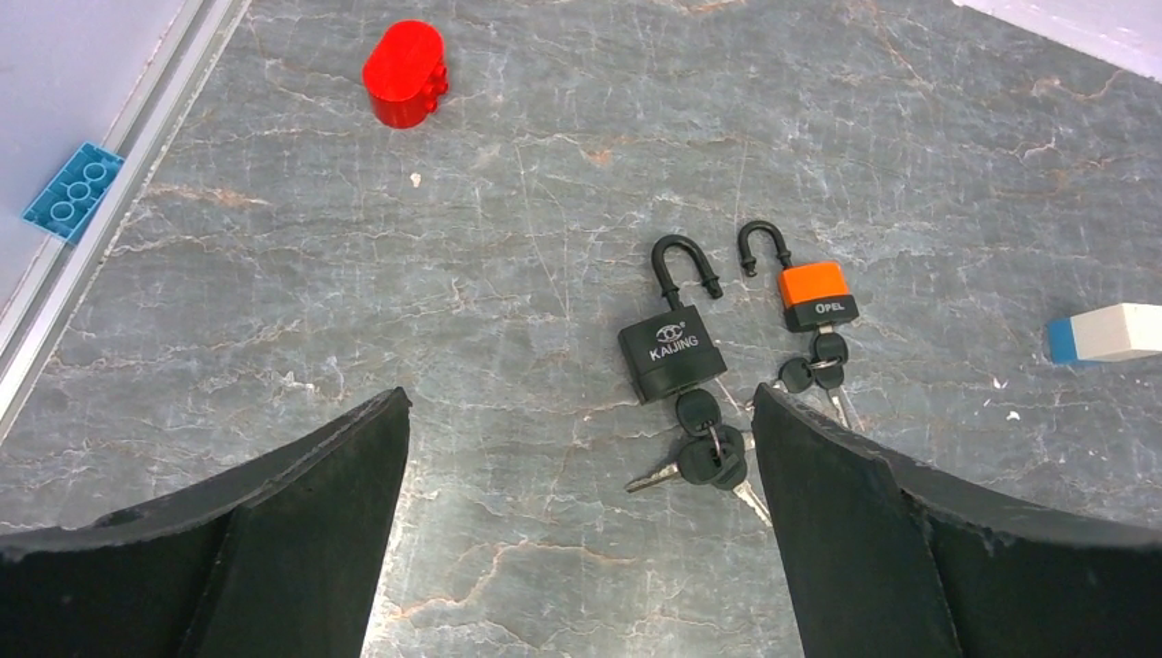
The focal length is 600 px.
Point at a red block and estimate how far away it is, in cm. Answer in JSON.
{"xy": [404, 76], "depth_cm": 37.2}
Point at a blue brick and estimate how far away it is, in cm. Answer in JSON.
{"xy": [73, 188], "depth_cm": 37.9}
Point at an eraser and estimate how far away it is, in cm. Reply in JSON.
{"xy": [1117, 332], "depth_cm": 39.6}
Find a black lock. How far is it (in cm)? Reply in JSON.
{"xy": [672, 354], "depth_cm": 36.2}
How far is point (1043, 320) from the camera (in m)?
0.448
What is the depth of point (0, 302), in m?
0.352
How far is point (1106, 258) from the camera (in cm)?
47.3
